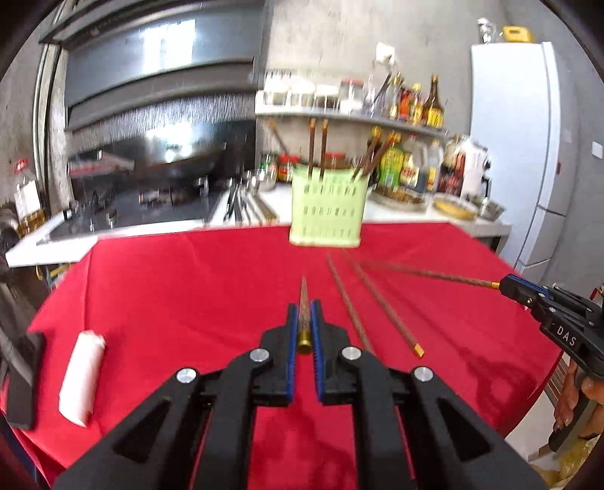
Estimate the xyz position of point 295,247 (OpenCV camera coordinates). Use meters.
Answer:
(-0.010, -0.013, 0.434)

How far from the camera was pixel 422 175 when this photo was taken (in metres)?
0.864

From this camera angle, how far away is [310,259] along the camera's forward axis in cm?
40.0

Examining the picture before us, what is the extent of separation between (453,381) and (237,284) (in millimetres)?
315

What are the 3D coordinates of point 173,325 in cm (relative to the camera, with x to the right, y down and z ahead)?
(-15.9, 8.9, 25.0)

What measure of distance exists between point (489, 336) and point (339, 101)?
32.46 inches

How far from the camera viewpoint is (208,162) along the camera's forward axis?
1.946 feet

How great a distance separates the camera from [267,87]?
62.7cm

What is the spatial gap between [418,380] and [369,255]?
14.58 inches

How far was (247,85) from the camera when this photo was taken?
0.654 meters

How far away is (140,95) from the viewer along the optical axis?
566 mm

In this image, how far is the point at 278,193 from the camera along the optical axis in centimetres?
75.2

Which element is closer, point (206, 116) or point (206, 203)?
point (206, 203)

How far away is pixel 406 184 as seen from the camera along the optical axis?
2.997ft

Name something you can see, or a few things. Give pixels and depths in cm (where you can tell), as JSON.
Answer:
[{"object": "tablecloth", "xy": [189, 287], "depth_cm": 31.6}, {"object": "chopstick", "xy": [303, 309]}, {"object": "holder", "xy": [325, 211], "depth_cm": 41.9}]

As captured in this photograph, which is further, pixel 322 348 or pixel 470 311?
pixel 470 311

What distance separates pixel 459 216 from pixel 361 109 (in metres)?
0.510
